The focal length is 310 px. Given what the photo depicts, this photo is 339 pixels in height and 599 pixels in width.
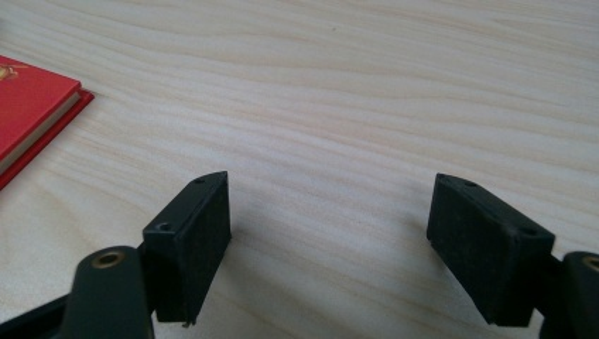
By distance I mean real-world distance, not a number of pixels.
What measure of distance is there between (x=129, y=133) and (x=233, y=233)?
64mm

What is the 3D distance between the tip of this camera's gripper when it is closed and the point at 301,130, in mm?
28

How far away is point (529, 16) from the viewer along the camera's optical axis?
167 millimetres

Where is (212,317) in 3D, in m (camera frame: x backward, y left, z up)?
(-0.092, 0.026, -0.044)

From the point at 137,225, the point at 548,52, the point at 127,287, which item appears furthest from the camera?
the point at 548,52

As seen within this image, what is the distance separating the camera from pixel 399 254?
101mm

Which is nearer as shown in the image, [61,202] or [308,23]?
[61,202]

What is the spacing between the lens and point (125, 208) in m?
0.110

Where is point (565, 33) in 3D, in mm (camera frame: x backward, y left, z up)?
(-160, -139, 71)

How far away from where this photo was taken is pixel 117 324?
0.147 feet

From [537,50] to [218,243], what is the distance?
0.177 m

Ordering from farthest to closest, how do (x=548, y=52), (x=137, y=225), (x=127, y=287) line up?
(x=548, y=52)
(x=137, y=225)
(x=127, y=287)

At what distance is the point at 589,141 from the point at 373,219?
0.322 ft

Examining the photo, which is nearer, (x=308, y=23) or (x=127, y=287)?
(x=127, y=287)

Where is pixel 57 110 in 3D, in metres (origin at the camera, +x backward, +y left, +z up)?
(-0.123, 0.098, 0.024)

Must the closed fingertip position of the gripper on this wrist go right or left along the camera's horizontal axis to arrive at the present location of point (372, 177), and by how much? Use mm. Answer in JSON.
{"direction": "right", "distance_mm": 19}

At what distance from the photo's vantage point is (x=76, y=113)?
0.429 feet

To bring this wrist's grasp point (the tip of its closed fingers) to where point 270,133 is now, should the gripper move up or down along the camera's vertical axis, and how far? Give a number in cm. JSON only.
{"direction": "up", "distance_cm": 2.1}

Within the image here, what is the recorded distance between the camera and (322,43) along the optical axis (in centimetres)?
15.6

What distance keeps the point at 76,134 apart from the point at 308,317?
117 mm

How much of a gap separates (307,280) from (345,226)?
22 mm

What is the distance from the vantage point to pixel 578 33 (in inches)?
6.28

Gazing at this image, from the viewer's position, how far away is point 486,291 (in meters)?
0.067

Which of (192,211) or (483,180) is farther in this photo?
(483,180)

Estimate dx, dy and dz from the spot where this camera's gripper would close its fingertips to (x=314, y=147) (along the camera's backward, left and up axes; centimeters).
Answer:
(-1.1, 0.3, 1.5)

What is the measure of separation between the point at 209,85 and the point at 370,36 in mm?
86

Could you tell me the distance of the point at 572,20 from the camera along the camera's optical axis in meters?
0.165
